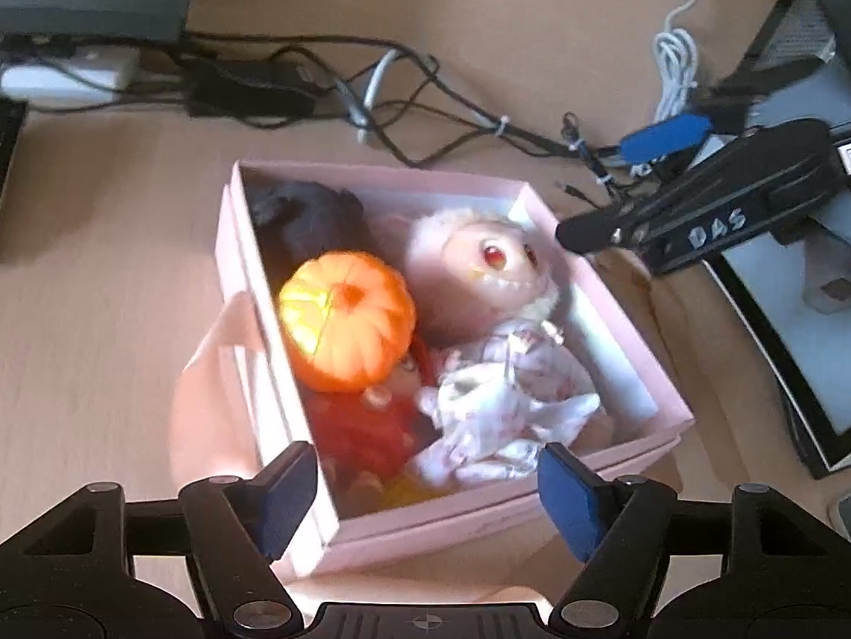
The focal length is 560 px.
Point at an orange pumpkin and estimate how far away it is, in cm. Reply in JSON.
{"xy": [347, 309], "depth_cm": 20.7}
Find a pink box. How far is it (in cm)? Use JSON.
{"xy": [639, 397], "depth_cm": 28.1}
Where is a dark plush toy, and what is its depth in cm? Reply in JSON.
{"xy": [301, 222], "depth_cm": 25.2}
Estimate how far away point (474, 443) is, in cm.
21.5
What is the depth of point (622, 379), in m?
0.289
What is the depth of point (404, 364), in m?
0.235
